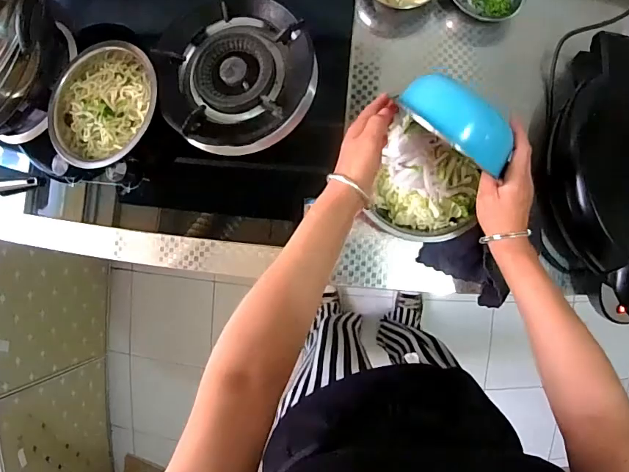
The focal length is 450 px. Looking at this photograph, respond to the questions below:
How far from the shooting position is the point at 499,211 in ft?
1.518

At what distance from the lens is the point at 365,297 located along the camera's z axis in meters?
1.362

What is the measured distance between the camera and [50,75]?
623 mm

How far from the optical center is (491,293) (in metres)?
0.604

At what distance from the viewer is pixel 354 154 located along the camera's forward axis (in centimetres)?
45.6

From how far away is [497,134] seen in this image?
0.448 metres

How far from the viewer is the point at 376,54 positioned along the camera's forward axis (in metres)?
0.653

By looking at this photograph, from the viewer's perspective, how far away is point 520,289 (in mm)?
439

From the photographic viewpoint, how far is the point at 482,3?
2.007ft
